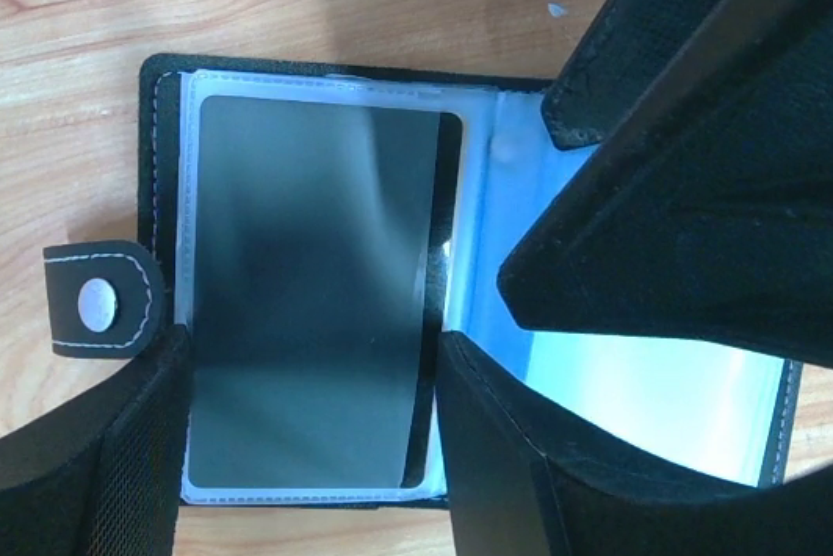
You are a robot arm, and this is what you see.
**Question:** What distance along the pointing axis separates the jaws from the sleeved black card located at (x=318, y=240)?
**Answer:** I'd say 16 millimeters.

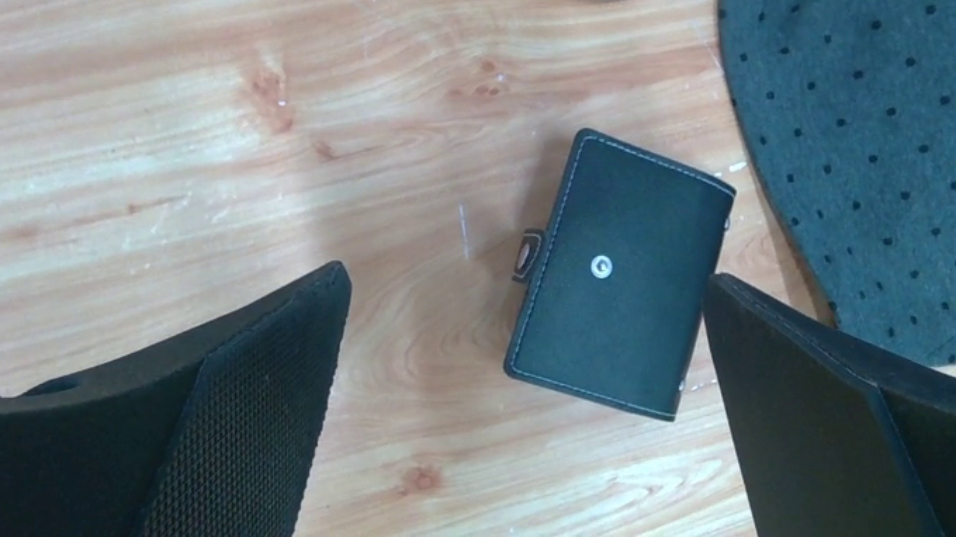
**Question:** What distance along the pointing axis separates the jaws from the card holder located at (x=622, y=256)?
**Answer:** I'd say 62 millimeters.

